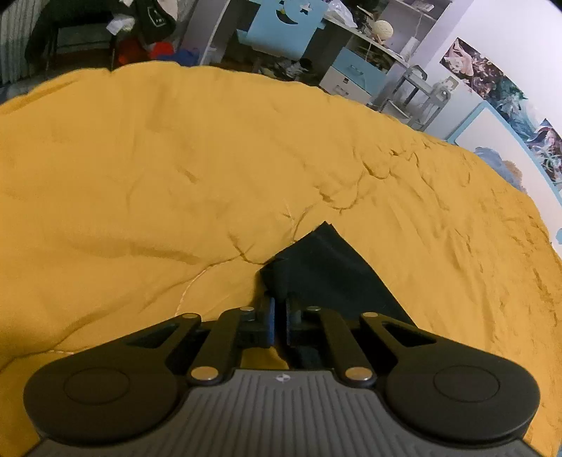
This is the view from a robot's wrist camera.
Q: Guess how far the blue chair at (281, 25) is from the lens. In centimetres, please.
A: 113.2
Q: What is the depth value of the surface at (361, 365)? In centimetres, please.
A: 6.2
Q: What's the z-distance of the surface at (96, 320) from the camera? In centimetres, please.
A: 13.6
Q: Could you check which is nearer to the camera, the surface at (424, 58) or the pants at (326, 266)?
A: pants at (326, 266)
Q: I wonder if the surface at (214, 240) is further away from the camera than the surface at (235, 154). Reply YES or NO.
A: NO
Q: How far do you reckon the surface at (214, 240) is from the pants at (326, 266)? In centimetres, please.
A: 10.0
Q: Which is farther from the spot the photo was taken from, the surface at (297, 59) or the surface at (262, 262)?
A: surface at (297, 59)
